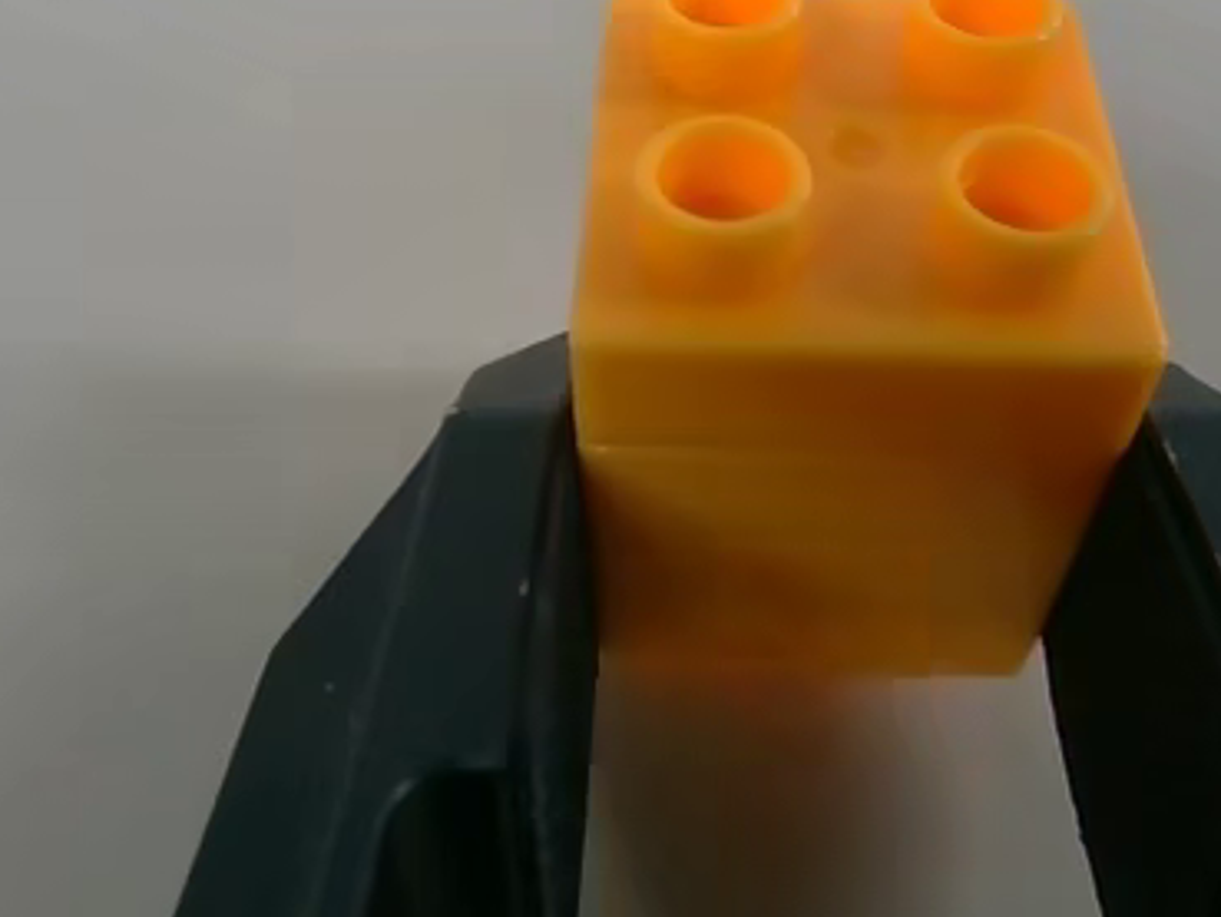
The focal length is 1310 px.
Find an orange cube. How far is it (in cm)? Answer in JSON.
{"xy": [868, 339], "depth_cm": 7.1}
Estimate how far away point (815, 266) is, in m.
0.07
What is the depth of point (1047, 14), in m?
0.08
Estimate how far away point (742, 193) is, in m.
0.08
